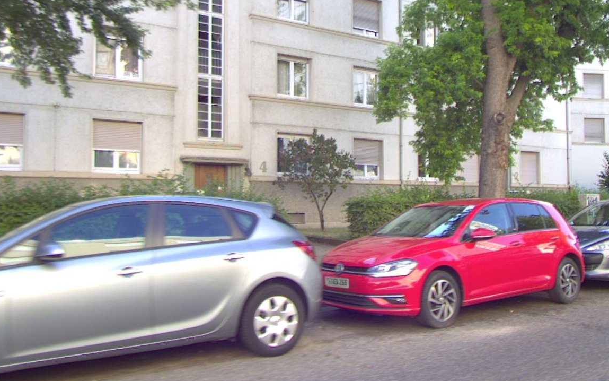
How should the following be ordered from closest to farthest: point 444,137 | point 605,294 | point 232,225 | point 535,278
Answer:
point 232,225, point 535,278, point 605,294, point 444,137

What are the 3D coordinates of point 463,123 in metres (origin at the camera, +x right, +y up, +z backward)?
(4.94, 2.01, -16.33)

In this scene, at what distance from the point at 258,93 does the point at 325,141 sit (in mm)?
3788

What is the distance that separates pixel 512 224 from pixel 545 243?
68 centimetres

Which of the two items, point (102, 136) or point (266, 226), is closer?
point (266, 226)

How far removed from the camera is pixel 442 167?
1662 centimetres

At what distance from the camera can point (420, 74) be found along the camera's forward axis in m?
14.0

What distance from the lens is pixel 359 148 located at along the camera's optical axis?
2265 centimetres

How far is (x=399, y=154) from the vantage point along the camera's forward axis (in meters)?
23.6

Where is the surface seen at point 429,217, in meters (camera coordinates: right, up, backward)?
(1.91, -0.40, -8.09)

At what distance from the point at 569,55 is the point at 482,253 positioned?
10.6m

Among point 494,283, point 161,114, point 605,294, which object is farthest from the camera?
point 161,114

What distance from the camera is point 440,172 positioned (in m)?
16.4

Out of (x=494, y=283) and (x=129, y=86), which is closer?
(x=494, y=283)

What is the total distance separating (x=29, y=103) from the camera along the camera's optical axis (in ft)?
51.5

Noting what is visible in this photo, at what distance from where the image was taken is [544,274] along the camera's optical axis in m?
7.18

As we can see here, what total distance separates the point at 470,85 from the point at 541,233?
862cm

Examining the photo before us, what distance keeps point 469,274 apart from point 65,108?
46.5ft

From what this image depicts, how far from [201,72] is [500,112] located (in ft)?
34.9

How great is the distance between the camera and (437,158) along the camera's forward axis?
1629 cm

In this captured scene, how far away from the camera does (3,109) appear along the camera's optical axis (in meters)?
15.3

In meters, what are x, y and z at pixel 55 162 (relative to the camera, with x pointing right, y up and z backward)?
(-7.77, 0.83, -16.09)

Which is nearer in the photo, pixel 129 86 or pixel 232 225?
pixel 232 225
